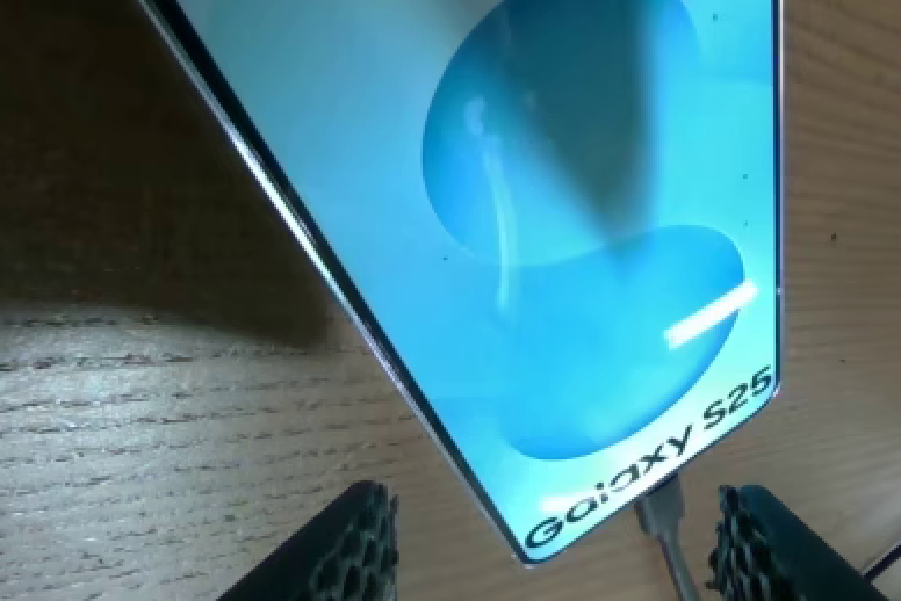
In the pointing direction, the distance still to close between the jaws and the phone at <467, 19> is 12 millimeters.
